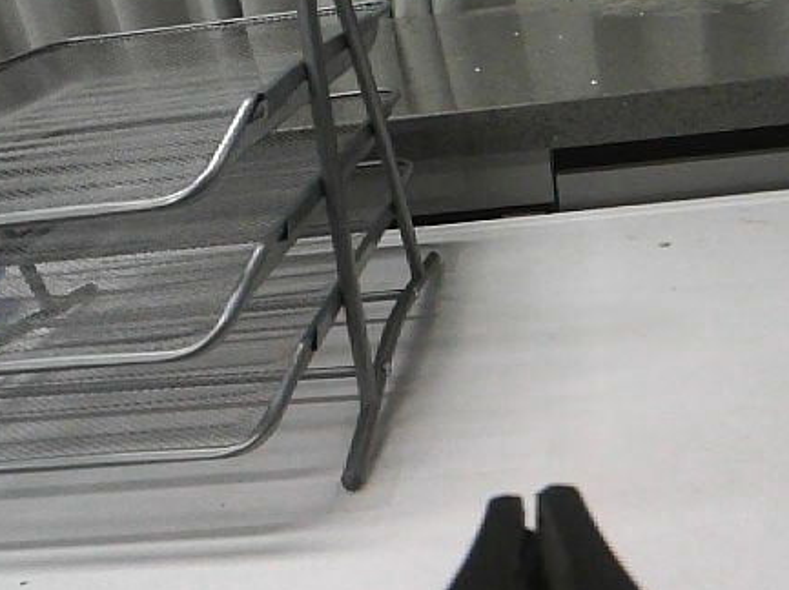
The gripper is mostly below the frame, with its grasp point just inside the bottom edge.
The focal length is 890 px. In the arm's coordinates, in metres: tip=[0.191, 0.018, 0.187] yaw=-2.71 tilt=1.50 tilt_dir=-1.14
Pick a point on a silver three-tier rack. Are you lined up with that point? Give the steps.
Silver three-tier rack: pixel (86, 204)
Spot straight below the gripper: below the image
Offset right in the image ≈ -0.188 m
Offset up in the image ≈ 0.267 m
Image right, in the arm's axes = (cos(yaw), sin(yaw)) = (cos(-2.71), sin(-2.71)) = (-0.908, -0.418)
Image up, in the arm's axes = (-sin(yaw), cos(yaw)) = (0.418, -0.908)
Move = offset right * image right + offset up * image up = -0.188 * (-0.908, -0.418) + 0.267 * (0.418, -0.908) = (0.282, -0.164) m
Goal = tip + move = (0.191, 0.018) + (0.282, -0.164) = (0.473, -0.146) m
Length of the move = sqrt(0.282^2 + (-0.164)^2) = 0.326 m
Lined up (within 0.02 m)? 0.326 >= 0.02, so no
